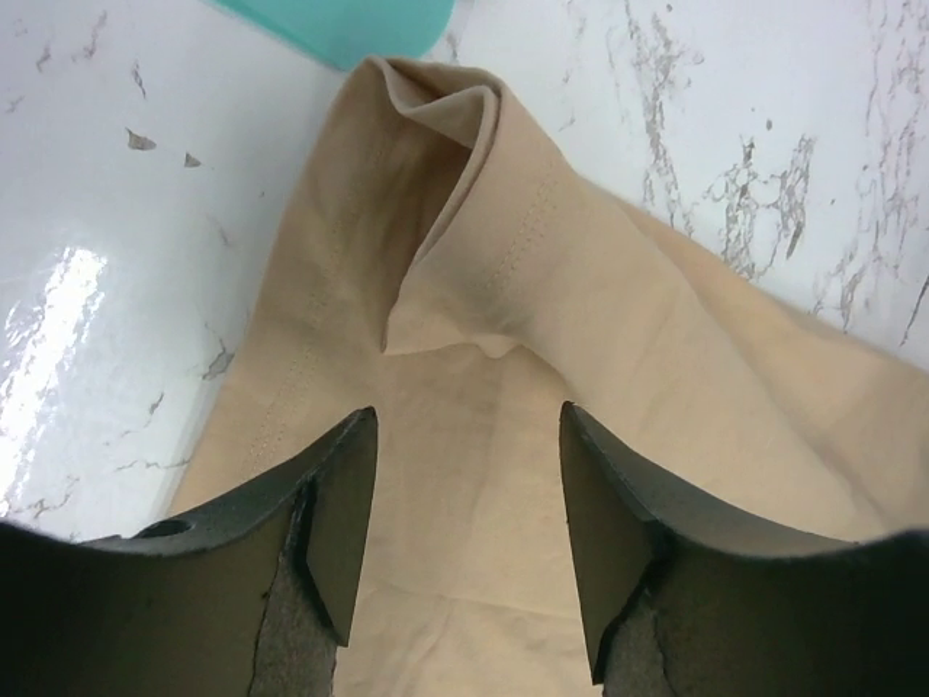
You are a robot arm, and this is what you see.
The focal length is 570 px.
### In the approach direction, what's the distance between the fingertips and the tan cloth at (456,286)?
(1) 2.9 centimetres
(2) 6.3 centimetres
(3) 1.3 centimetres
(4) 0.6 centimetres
1

